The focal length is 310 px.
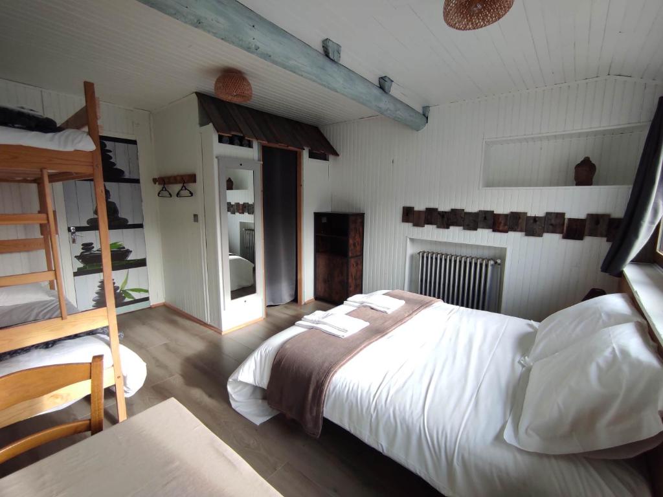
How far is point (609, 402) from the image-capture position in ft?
3.47

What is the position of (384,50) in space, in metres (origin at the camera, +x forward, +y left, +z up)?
(2.11, -0.36, 1.35)

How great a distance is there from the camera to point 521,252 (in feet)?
9.72

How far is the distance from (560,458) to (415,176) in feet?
9.53

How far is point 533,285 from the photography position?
9.61ft

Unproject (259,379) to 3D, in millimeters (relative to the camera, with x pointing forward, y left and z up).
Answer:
(1887, 441, -801)

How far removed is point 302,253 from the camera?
13.4 feet

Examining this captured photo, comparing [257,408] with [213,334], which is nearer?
[257,408]

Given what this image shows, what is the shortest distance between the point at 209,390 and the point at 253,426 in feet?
1.81

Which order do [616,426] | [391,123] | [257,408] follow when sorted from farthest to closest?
[391,123]
[257,408]
[616,426]

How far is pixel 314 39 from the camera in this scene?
6.42 ft

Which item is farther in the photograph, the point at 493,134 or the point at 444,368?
the point at 493,134

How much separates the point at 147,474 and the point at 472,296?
315 centimetres

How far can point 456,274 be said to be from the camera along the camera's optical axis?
3.36 metres

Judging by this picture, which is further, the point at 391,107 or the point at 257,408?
the point at 391,107

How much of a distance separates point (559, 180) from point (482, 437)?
8.72ft

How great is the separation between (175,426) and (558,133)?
3.41 metres

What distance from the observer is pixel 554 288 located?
2840 millimetres

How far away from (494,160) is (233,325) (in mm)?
3282

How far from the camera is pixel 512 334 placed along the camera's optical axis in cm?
204

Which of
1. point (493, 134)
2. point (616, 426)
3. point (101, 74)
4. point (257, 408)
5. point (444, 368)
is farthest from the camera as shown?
point (493, 134)

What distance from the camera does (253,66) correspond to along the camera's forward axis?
7.79 feet

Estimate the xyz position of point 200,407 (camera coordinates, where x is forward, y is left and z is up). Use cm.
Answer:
(211, 89, -108)
